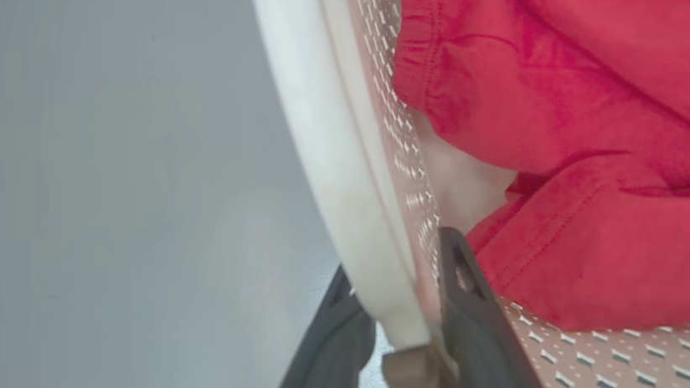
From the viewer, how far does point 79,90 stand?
474 mm

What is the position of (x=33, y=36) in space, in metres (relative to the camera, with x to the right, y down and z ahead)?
(-0.332, -0.170, 0.494)

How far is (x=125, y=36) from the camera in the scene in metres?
0.481

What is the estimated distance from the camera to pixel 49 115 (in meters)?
0.471

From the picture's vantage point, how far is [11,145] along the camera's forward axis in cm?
47.1

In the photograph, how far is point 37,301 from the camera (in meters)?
0.395

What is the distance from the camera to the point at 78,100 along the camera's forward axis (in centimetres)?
47.1

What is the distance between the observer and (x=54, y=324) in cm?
38.8

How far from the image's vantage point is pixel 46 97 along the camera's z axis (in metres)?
0.477

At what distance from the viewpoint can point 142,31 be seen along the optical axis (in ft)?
1.567
